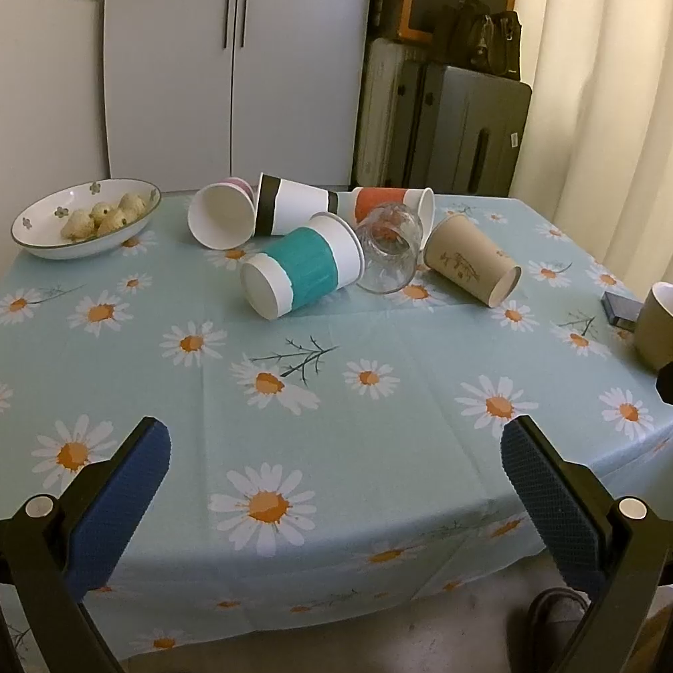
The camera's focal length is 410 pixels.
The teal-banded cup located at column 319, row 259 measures 0.06 m across.
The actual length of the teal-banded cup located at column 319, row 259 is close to 0.11 m.
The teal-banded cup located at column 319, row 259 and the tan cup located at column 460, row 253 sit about 0.15 m from each other.
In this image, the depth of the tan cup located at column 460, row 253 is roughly 0.39 m.
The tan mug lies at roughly 0.31 m from the camera.
